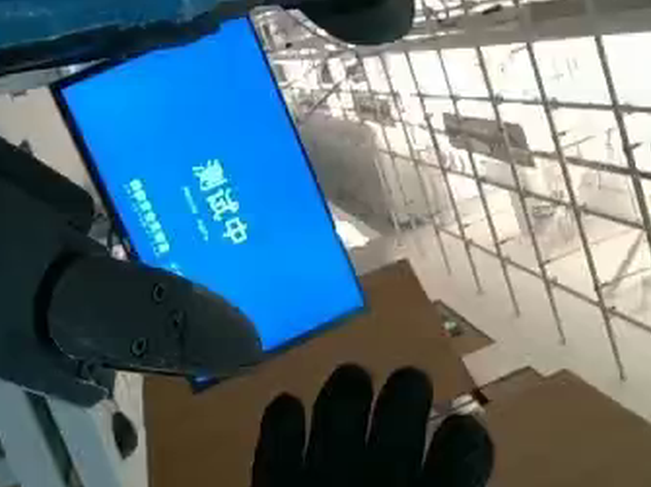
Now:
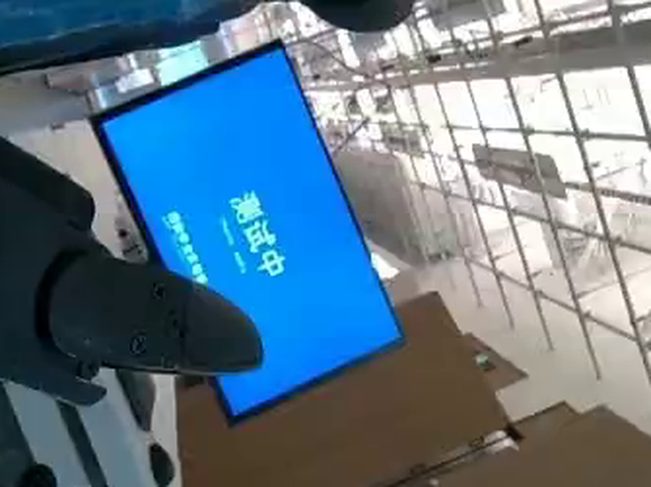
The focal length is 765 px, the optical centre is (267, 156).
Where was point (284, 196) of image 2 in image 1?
[250, 165]
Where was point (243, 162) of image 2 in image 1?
[209, 130]
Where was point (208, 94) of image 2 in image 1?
[174, 62]
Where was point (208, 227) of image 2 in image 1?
[171, 195]
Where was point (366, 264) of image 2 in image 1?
[331, 234]
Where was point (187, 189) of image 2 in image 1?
[150, 157]
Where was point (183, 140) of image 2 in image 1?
[145, 107]
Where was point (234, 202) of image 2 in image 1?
[197, 170]
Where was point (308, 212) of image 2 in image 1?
[271, 180]
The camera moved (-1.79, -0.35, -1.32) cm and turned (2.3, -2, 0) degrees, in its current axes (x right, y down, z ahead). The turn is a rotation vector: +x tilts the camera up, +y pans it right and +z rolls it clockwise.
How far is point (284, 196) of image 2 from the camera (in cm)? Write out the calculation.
In image 1: (250, 165)
Lens distortion: small
With the camera's turn undone = (250, 165) rotated by (-2.3, 2, 0) degrees = (277, 196)
Parallax in x = 277 - 284 = -7 px, too small to triangulate
Depth: about 137.5 cm
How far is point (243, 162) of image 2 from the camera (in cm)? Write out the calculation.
In image 1: (209, 130)
Lens distortion: small
With the camera's turn undone = (209, 130) rotated by (-2.3, 2, 0) degrees = (236, 161)
Parallax in x = 236 - 243 = -7 px, too small to triangulate
Depth: about 137.6 cm
